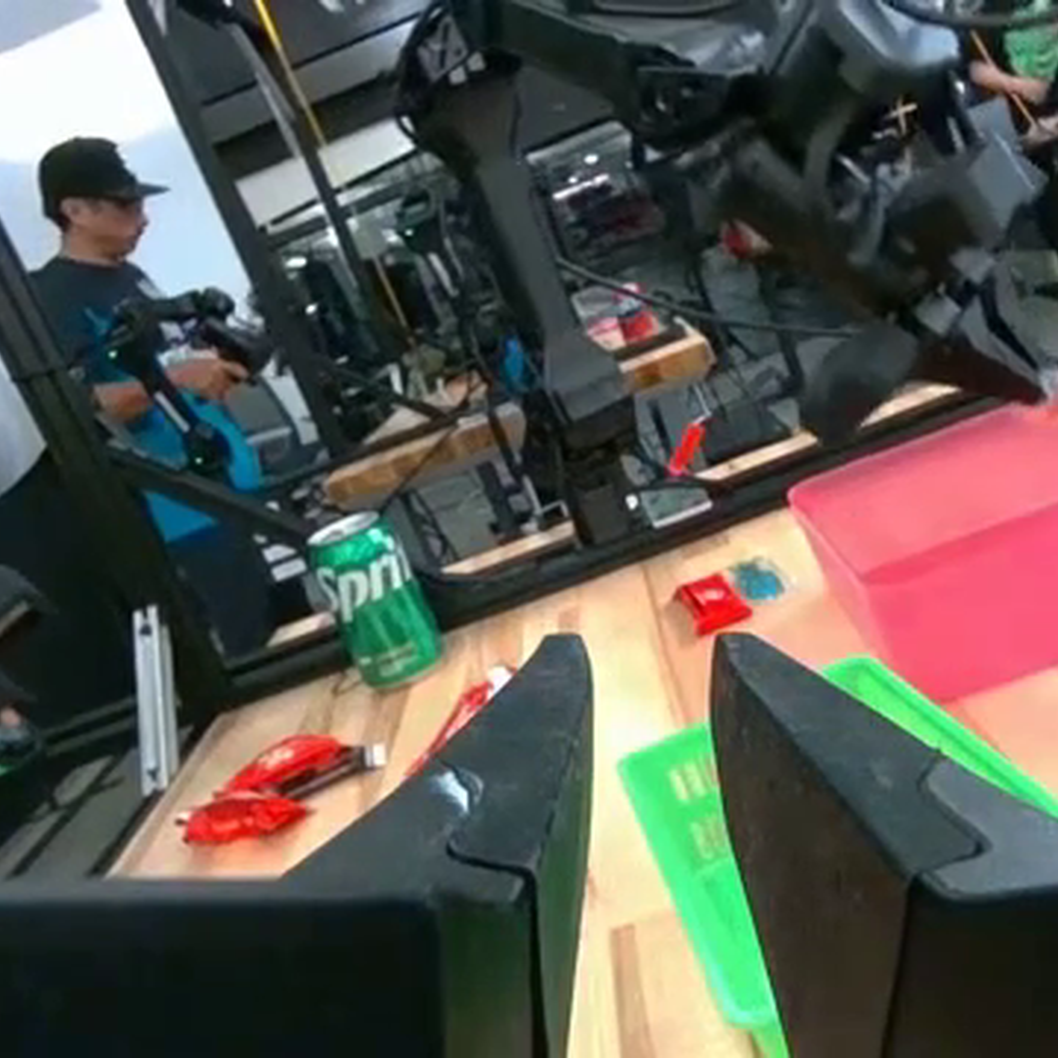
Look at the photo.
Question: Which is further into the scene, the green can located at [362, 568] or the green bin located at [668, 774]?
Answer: The green can

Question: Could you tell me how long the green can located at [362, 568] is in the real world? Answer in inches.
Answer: About 4.9 in

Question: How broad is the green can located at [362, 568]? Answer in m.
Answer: About 0.062 m

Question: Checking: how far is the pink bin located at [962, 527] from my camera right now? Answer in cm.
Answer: About 59.4 cm

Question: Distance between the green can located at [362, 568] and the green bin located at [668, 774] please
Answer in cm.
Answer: About 35.2 cm

